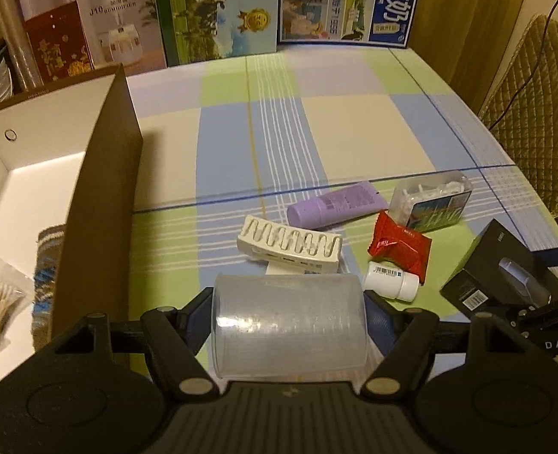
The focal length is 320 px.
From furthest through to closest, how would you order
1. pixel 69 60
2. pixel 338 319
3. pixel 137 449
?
pixel 69 60 → pixel 338 319 → pixel 137 449

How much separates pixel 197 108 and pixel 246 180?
6.20 inches

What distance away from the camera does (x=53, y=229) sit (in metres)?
0.270

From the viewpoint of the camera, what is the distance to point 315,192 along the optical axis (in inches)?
13.24

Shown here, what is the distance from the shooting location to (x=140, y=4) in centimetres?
37.6

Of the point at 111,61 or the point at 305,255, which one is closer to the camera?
the point at 305,255

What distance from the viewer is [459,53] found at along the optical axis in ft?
2.278

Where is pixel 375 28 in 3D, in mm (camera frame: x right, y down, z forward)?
(188, -390, 518)

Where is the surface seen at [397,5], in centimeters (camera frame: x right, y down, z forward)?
(22.6, -42.6, 47.5)

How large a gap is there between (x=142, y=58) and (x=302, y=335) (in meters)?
0.533

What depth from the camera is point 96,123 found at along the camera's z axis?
8.63 inches

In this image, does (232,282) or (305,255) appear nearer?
(232,282)

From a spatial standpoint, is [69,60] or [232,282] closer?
[232,282]

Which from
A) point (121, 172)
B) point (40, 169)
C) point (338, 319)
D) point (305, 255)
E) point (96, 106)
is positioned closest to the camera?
point (338, 319)

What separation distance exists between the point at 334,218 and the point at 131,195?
0.213m

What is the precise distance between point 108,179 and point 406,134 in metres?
0.364

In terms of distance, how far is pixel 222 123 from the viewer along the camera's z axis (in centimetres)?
39.8

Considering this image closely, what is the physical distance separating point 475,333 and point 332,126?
0.364 m

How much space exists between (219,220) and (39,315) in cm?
20.3

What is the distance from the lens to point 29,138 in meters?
0.319

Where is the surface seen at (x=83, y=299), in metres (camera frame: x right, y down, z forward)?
(-0.125, 0.047, 0.172)

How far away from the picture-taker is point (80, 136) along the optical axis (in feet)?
1.125

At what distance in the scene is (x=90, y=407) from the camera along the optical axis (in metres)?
0.049
